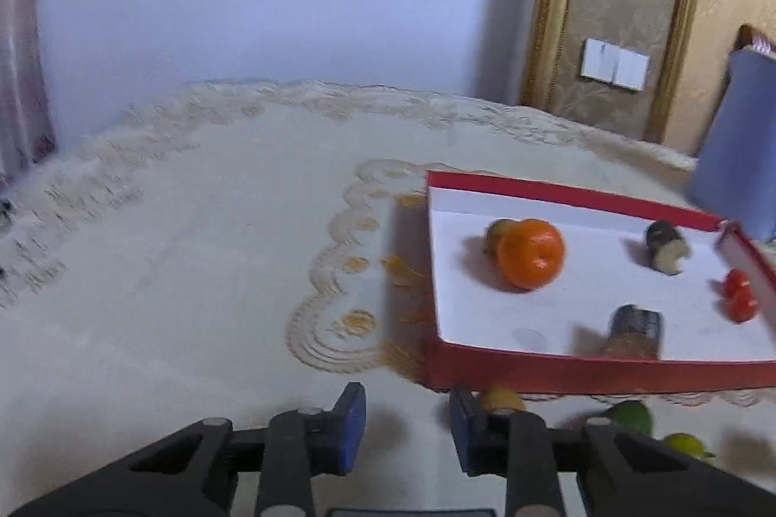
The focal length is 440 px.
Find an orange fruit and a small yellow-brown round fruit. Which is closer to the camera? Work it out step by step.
Orange fruit: at (531, 248), depth ≈ 26.5 cm
Small yellow-brown round fruit: at (499, 228), depth ≈ 29.8 cm
Depths: 26.5 < 29.8
Closer to the camera: orange fruit
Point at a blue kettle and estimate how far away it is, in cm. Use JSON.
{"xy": [754, 160], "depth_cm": 38.8}
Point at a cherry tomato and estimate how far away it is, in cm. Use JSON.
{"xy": [737, 280], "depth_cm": 29.9}
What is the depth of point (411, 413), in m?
0.204
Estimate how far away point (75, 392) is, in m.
0.178
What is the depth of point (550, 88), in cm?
86.9
